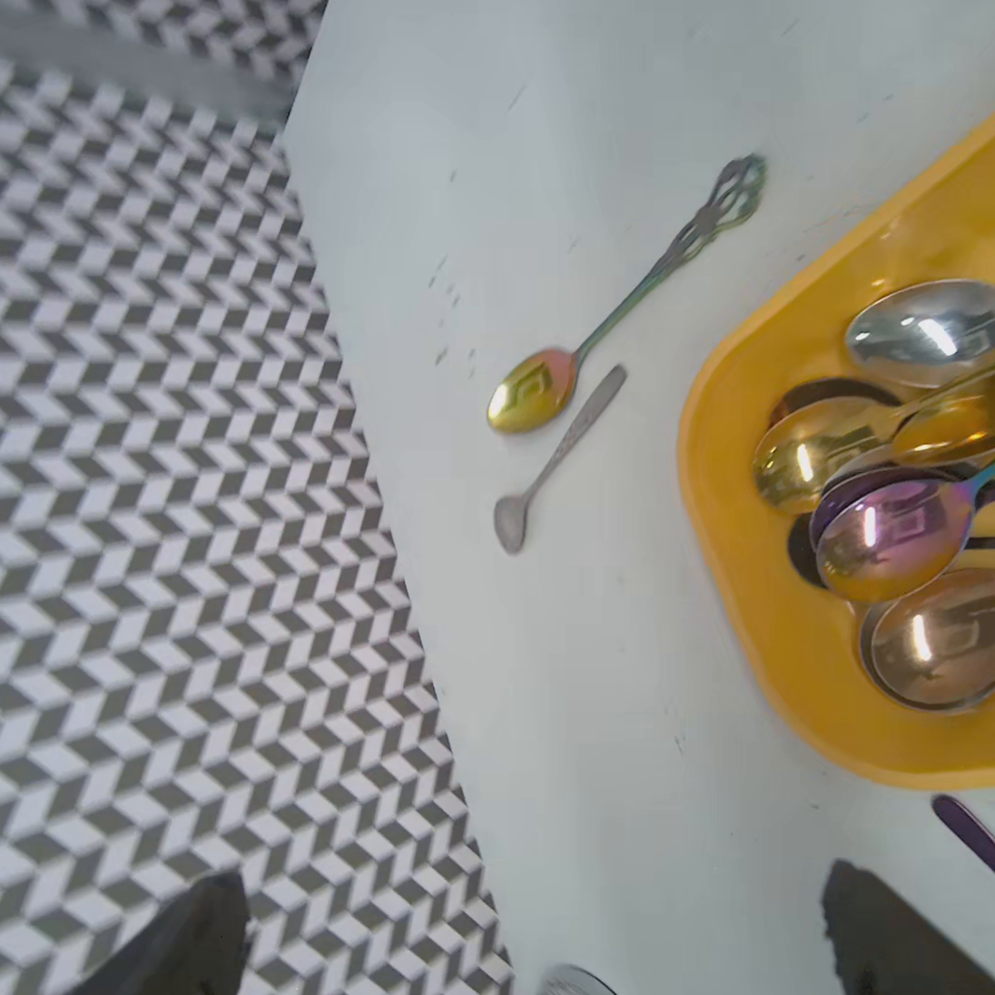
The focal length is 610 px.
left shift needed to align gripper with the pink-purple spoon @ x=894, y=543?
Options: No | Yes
No
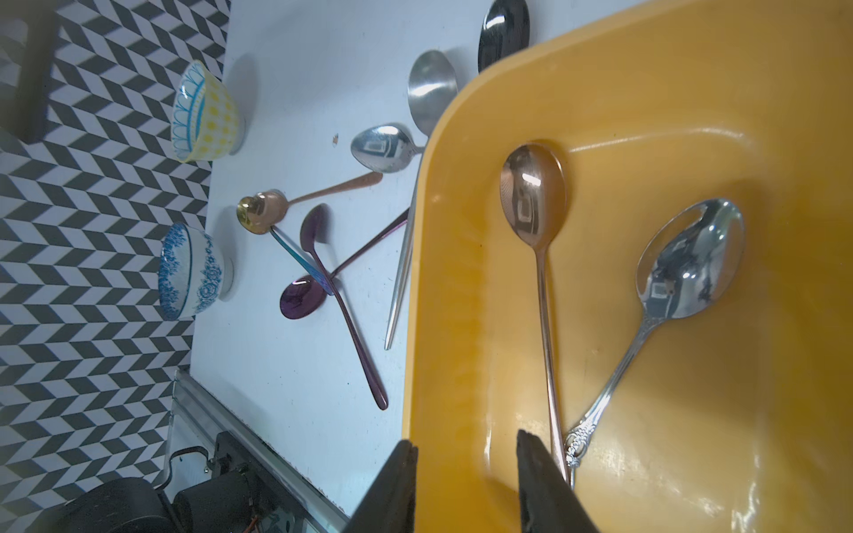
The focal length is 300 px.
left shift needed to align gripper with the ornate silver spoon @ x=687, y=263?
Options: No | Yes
No
